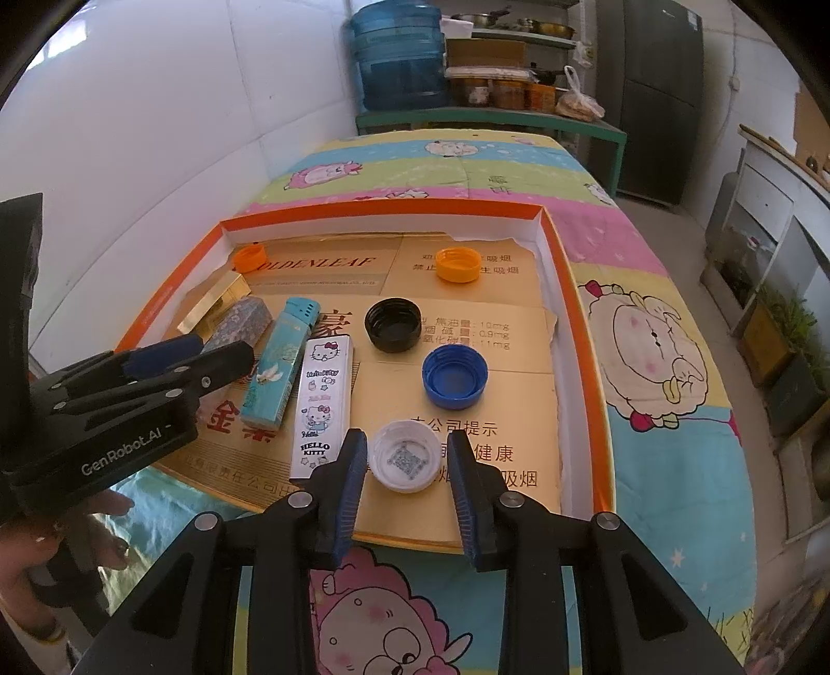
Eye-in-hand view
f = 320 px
Report the depth value at the white cap seen at [404, 453].
Close to 13.3 cm.
Planning a pinch grasp on the blue cap seen at [454, 371]: how wide is it?
About 3.0 cm, judging by the image.
Which has the larger distance to the camera, the blue cap seen at [454, 371] or the cartoon-print cloth seen at [419, 612]?
The blue cap lies farther out.
